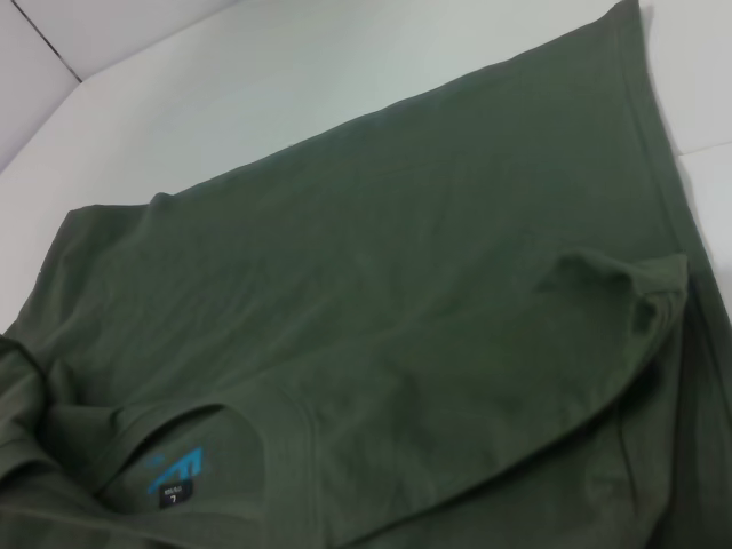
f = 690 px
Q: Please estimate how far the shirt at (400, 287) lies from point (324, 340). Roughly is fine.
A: 5 centimeters
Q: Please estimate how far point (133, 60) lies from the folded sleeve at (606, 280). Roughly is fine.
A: 94 centimeters
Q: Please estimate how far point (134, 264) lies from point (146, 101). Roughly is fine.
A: 40 centimeters
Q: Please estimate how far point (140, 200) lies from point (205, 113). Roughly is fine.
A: 14 centimeters
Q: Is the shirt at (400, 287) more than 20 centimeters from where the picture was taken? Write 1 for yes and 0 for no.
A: 1
